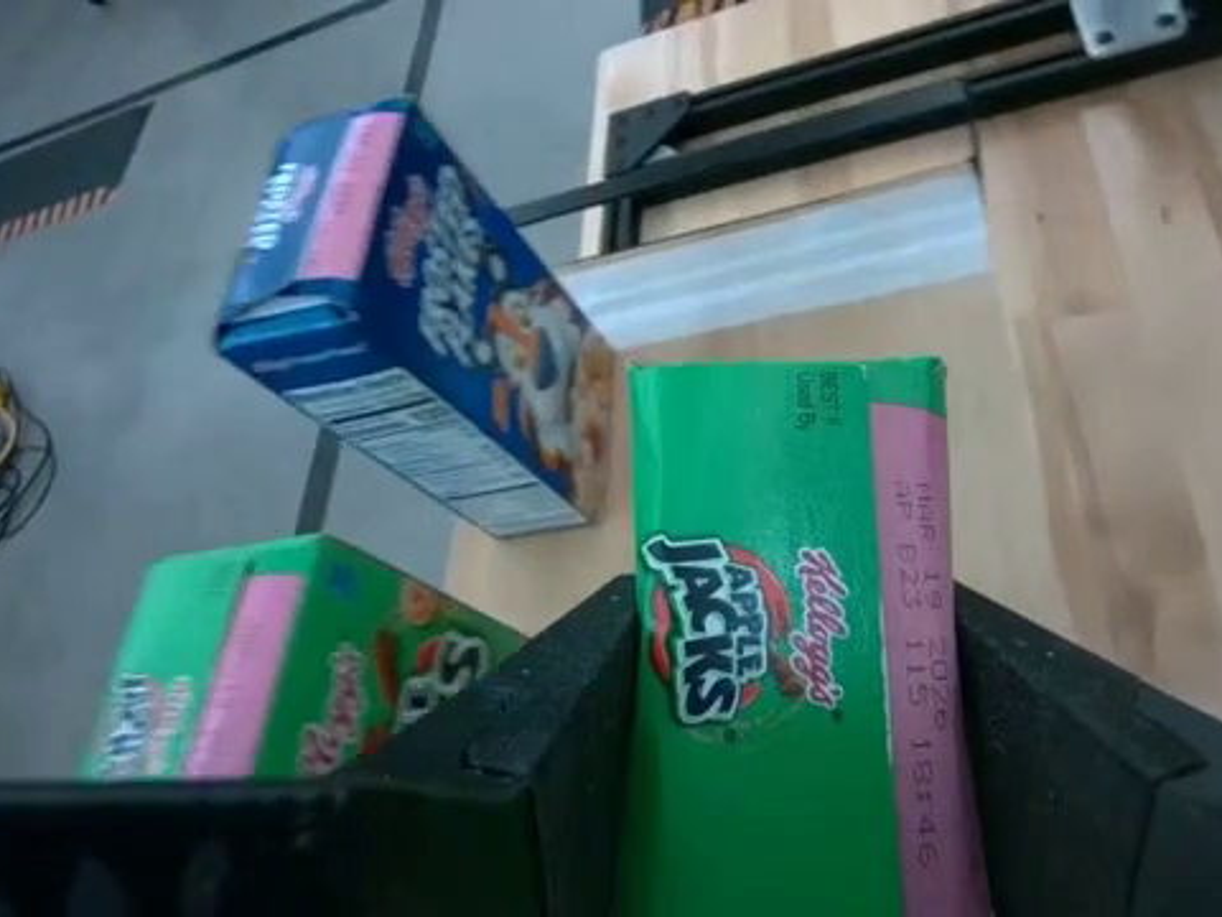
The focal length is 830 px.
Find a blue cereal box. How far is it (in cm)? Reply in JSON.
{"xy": [406, 322], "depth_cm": 19.4}
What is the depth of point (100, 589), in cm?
186.3
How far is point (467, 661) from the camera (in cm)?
18.6
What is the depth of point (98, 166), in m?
2.776
